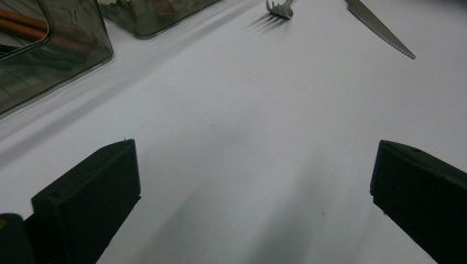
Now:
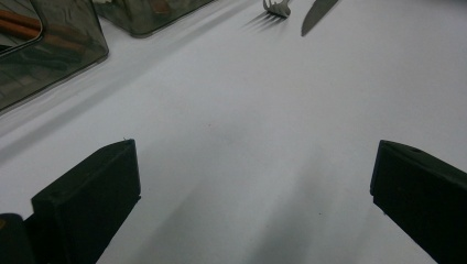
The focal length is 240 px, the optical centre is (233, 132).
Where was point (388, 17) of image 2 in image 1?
[390, 18]
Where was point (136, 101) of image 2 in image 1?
[139, 102]
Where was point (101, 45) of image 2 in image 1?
[106, 46]
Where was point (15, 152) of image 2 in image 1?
[22, 151]
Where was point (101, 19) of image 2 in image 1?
[106, 20]
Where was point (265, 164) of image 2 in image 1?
[268, 164]
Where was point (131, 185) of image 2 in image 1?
on the gripper
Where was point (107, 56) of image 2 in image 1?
[111, 57]
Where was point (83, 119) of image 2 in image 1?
[87, 119]
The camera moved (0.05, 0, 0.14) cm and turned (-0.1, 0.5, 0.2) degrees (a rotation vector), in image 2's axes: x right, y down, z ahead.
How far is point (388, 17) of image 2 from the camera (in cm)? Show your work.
Match in image 1: (390, 18)
Lens distortion: small
Without the rotation = (390, 18) rotated by (0.1, -0.5, -0.2) degrees = (387, 18)
Shift in x = 387 - 388 = -1 px, too small to triangulate
Estimated depth ≈ 27.1 cm
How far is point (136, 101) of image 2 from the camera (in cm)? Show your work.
Match in image 1: (139, 102)
Lens distortion: small
Without the rotation = (139, 102) rotated by (0.1, -0.5, -0.2) degrees = (136, 102)
Shift in y = 102 - 101 = 1 px, too small to triangulate
Estimated depth ≈ 15.8 cm
